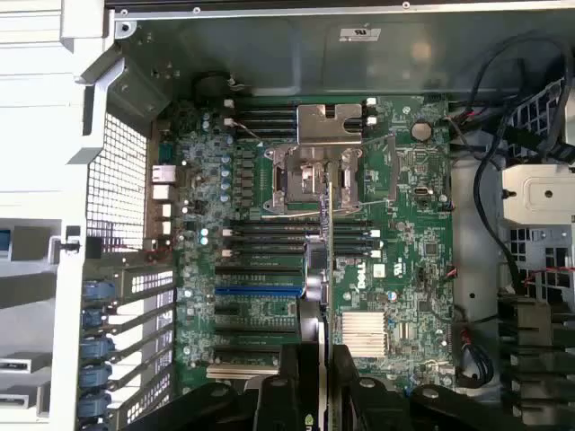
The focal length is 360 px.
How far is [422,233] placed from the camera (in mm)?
356

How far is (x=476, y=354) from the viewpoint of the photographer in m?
0.345

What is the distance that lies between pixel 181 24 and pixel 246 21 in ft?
0.159

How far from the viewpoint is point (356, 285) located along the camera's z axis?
35.8 cm

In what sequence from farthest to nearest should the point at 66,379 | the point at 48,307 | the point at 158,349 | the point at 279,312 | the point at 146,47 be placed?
the point at 48,307 > the point at 279,312 > the point at 158,349 > the point at 146,47 > the point at 66,379

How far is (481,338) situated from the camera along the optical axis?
350 millimetres

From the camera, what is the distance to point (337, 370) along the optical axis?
113mm

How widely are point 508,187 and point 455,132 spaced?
0.111 meters

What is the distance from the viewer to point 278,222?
0.368 metres

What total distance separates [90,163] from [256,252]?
7.18 inches

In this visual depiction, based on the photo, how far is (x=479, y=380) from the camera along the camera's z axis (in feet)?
1.123

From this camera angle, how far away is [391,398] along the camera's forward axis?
0.295ft

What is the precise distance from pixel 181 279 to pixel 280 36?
25.3 cm

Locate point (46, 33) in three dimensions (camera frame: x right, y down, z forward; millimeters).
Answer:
(-292, -226, 425)

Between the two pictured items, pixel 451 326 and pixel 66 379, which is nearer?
pixel 66 379

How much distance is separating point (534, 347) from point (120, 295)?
12.56 inches

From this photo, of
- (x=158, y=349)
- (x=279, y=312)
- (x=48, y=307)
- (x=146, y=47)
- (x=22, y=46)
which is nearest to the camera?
(x=146, y=47)

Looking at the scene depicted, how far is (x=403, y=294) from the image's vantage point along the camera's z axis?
35.3cm

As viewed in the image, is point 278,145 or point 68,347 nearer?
point 68,347

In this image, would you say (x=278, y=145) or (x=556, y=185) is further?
(x=278, y=145)

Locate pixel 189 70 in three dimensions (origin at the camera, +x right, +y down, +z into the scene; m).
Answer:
(-0.092, -0.140, 0.330)

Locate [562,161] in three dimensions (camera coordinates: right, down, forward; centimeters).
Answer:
(21.8, -4.6, 27.6)

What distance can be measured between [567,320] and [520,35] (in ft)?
0.723
